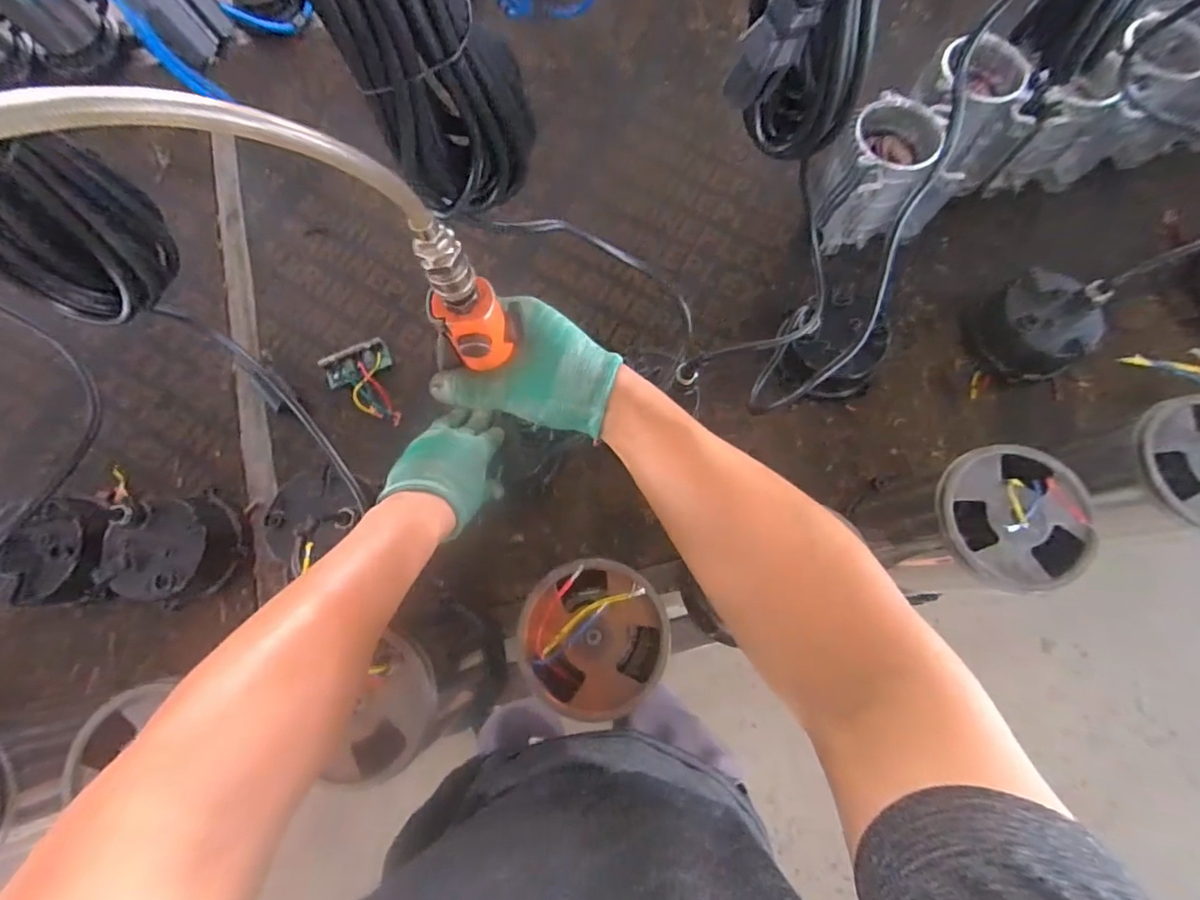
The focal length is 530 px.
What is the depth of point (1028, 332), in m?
0.60
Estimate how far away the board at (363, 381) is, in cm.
66.3
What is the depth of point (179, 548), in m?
0.55
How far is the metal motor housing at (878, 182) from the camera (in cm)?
63.1
